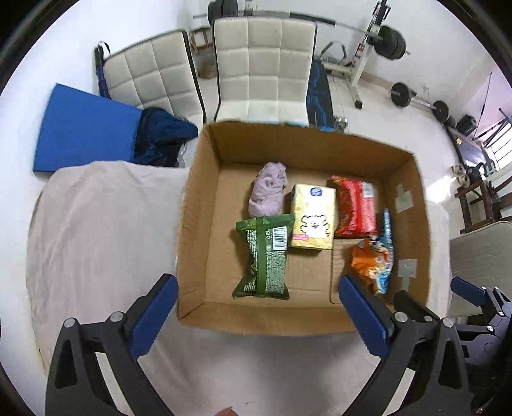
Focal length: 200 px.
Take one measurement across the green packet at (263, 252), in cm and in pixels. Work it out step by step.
Physical size ≈ 11.1 cm
Opposite edges: (261, 297), (265, 217)
Size in pixels = √((265 − 261)² + (297 − 217)²) = 80 px
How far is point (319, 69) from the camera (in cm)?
121.5
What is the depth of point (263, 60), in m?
0.605
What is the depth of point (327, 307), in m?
0.275
